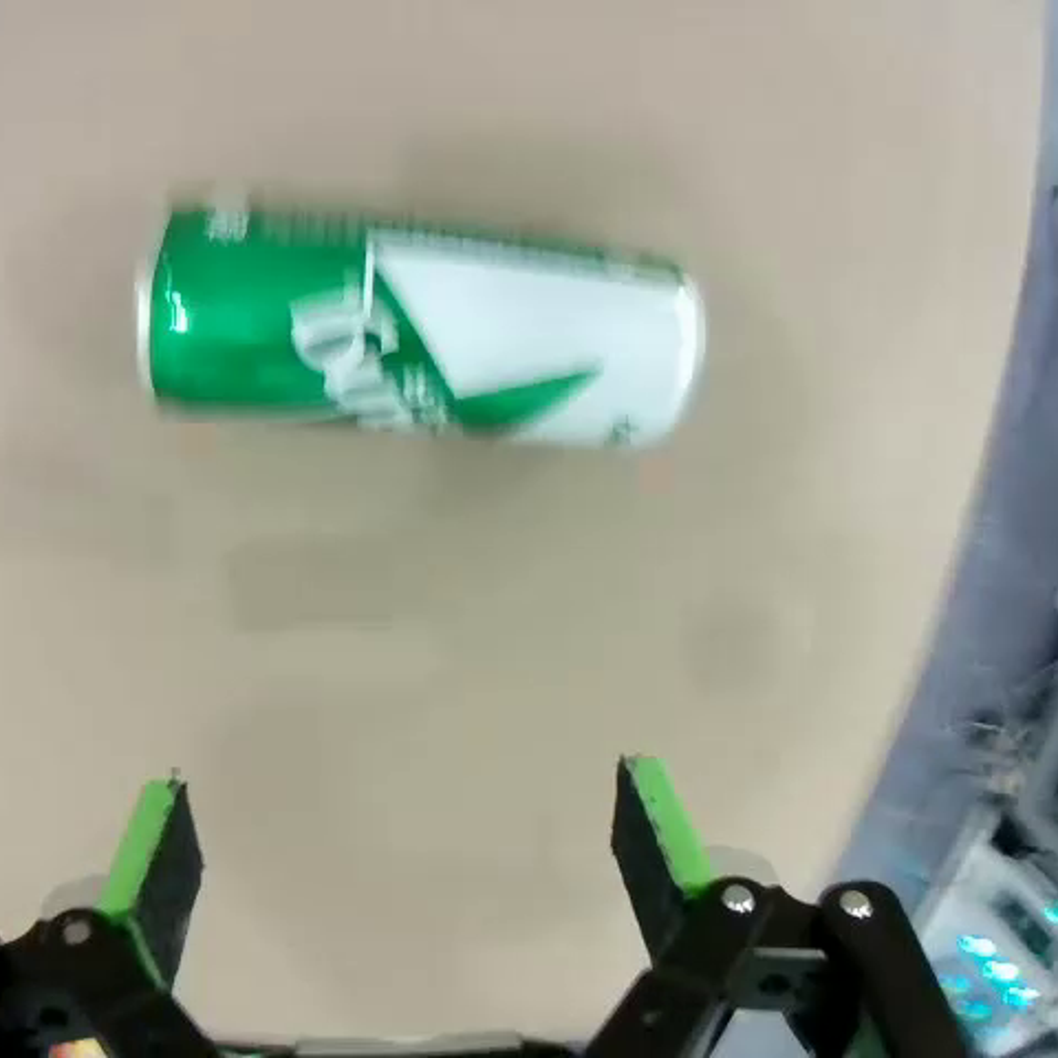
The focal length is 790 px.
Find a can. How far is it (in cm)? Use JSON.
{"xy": [278, 314], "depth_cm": 16.2}
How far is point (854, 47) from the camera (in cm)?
20.1
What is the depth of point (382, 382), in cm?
17.3
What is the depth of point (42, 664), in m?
0.242
